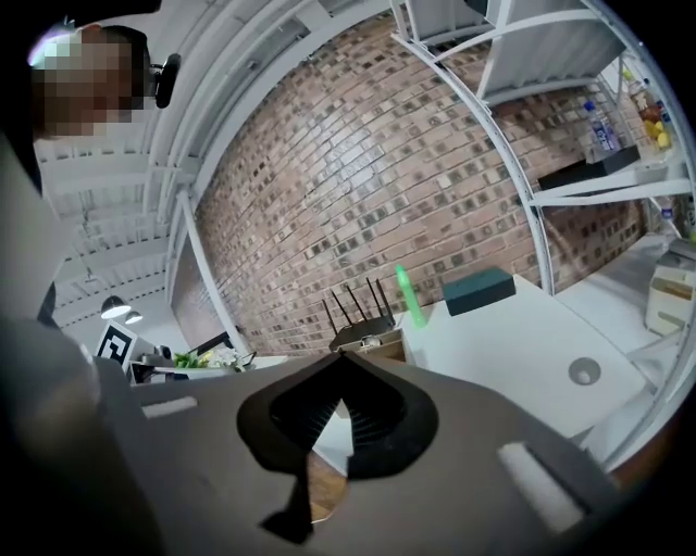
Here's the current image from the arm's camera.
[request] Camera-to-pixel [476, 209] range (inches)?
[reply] 19.5 in
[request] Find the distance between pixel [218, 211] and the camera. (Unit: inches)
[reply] 45.5 in
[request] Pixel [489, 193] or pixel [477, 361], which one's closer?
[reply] pixel [477, 361]
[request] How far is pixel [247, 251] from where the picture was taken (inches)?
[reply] 42.9 in
